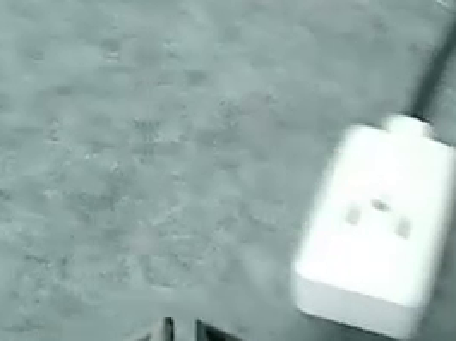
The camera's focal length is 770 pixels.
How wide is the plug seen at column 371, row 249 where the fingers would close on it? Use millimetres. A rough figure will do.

31 mm.

